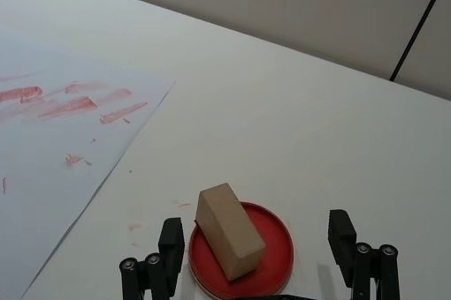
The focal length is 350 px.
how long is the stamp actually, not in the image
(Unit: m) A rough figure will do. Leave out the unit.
0.06
